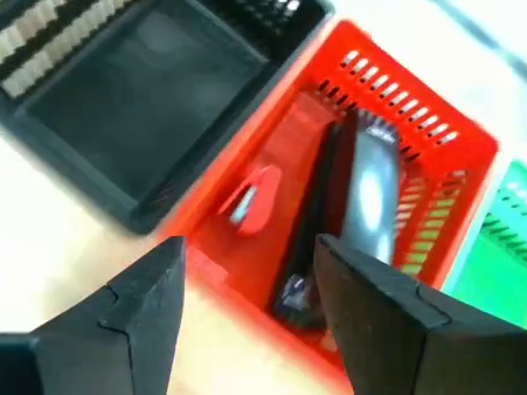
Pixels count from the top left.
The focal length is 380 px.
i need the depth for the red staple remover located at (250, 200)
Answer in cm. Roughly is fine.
20
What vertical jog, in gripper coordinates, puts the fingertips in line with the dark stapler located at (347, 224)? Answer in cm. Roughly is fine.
2 down
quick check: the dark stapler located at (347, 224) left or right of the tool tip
right
